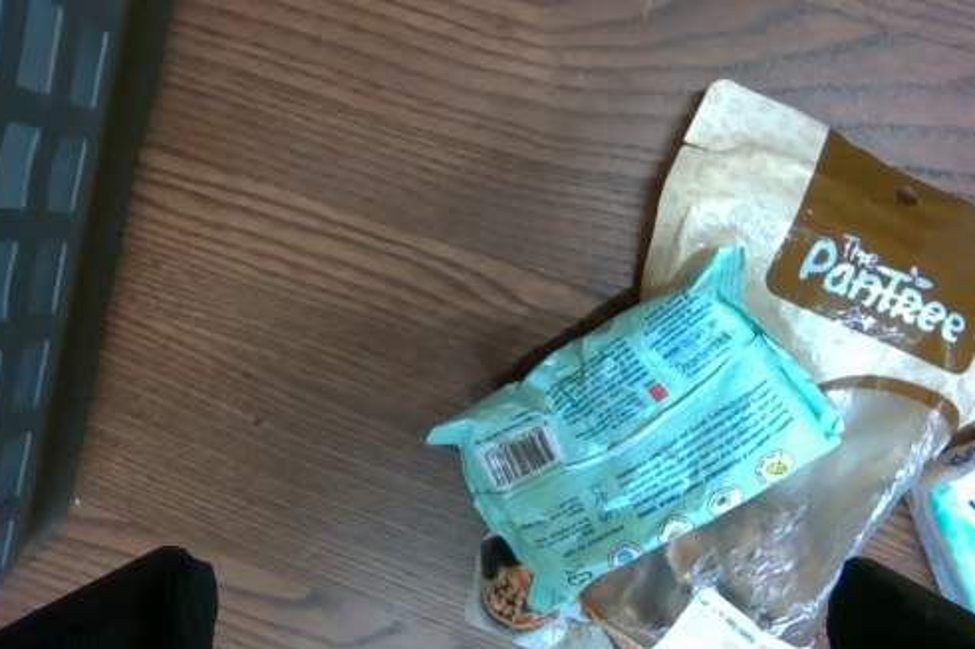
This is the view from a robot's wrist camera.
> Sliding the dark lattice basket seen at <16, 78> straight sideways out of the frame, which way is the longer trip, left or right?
Right
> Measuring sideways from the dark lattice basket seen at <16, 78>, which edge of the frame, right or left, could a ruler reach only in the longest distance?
Right
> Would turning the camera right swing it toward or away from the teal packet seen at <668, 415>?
Toward
